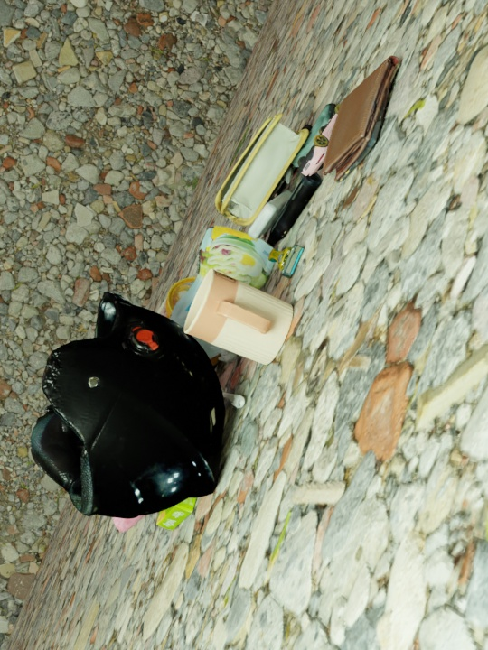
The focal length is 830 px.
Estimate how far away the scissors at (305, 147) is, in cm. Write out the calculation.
Opposite edges: (329, 103), (277, 195)
True size across the line of sight ≈ 15.7 cm
Size in the image = sqrt((329 - 277)^2 + (195 - 103)^2) = 106 px
Distance = focal length * true size / size in the image = 830 * 15.7 / 106 = 122.9 cm
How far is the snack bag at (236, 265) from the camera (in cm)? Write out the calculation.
Opposite edges: (264, 241), (208, 357)
True size across the line of sight ≈ 18.1 cm
Size in the image = sqrt((264 - 208)^2 + (357 - 241)^2) = 129 px
Distance = focal length * true size / size in the image = 830 * 18.1 / 129 = 116.5 cm
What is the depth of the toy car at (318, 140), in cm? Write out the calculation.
Opposite edges: (334, 104), (304, 176)
True size across the line of sight ≈ 10.2 cm
Size in the image = sqrt((334 - 304)^2 + (176 - 104)^2) = 78 px
Distance = focal length * true size / size in the image = 830 * 10.2 / 78 = 108.5 cm
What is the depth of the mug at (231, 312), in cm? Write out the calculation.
Opposite edges: (192, 300), (286, 339)
True size across the line of sight ≈ 11.7 cm
Size in the image = sqrt((286 - 192)^2 + (339 - 300)^2) = 102 px
Distance = focal length * true size / size in the image = 830 * 11.7 / 102 = 95.2 cm
